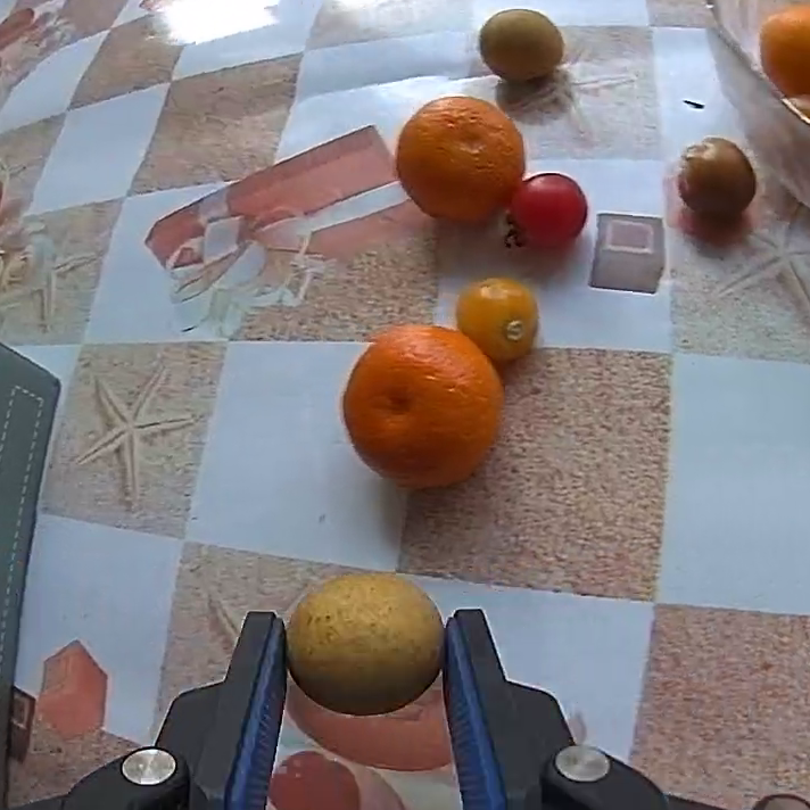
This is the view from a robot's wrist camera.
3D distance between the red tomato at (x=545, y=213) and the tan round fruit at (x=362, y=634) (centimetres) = 12
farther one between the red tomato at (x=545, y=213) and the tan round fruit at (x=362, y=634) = red tomato
